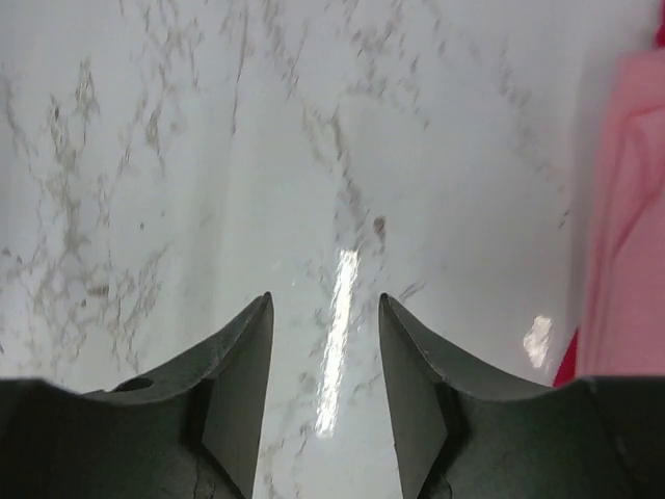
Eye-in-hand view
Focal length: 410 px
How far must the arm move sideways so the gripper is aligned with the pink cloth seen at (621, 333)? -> right by 10.9 cm
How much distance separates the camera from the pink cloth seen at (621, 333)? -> approximately 14.8 cm
